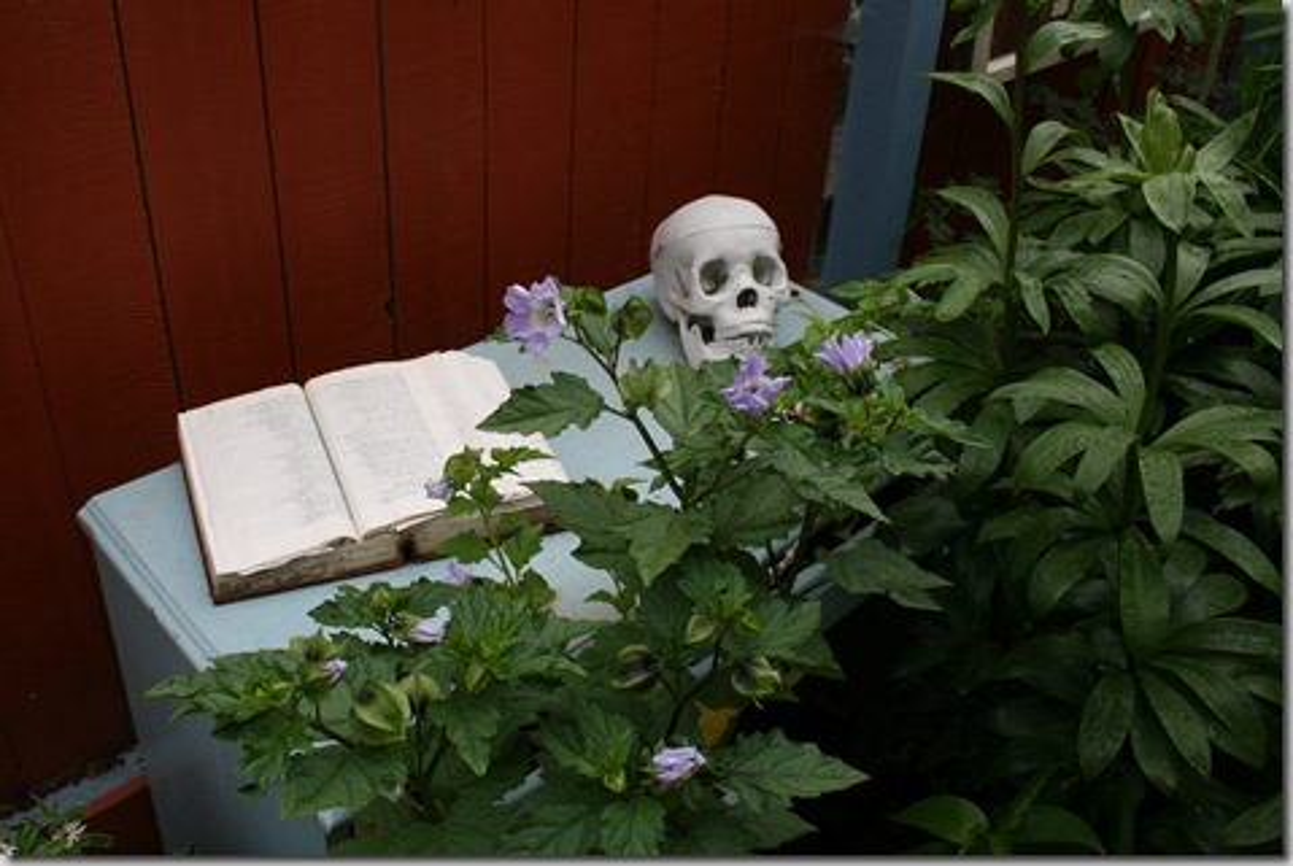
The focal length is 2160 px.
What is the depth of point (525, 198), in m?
2.967
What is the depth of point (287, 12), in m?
2.572
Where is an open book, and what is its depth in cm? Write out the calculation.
Pixel: (341, 470)
Edge pixels: (195, 519), (538, 435)
Span in the image = √((538 − 195)² + (519 − 435)²) = 353 px
True span ≈ 38.7 cm
Depth = focal length × true span / span in the image = 2160 × 38.7 / 353 = 236.8 cm
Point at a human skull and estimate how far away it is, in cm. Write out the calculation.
Pixel: (719, 276)
Edge pixels: (708, 195), (730, 354)
Span in the image = √((730 − 708)² + (354 − 195)²) = 161 px
True span ≈ 19.6 cm
Depth = focal length × true span / span in the image = 2160 × 19.6 / 161 = 263.0 cm
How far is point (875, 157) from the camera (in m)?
3.220
